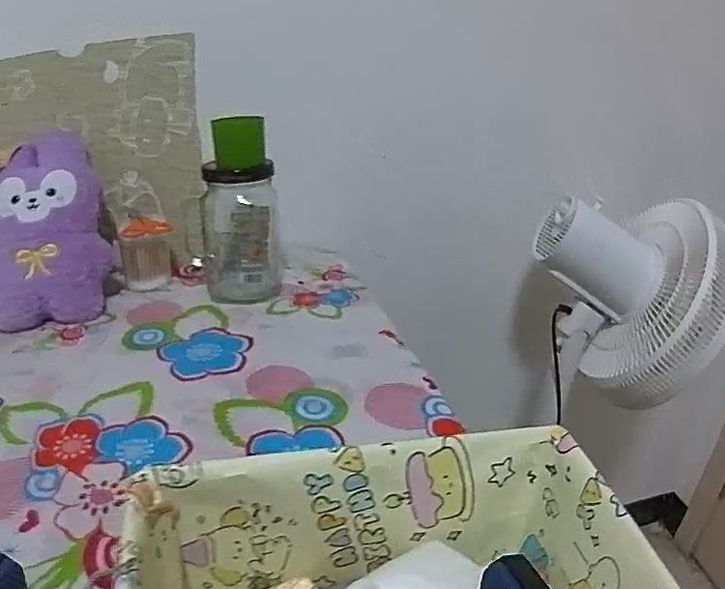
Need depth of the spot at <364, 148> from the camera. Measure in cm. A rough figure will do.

Close to 74 cm.

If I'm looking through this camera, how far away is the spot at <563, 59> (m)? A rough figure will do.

I'd say 0.77 m.

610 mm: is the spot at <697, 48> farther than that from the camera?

Yes

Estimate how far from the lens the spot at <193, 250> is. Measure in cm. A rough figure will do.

73 cm or so.

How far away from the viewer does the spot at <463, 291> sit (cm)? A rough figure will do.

87 cm.

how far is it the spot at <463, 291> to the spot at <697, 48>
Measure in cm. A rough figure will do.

Approximately 59 cm.

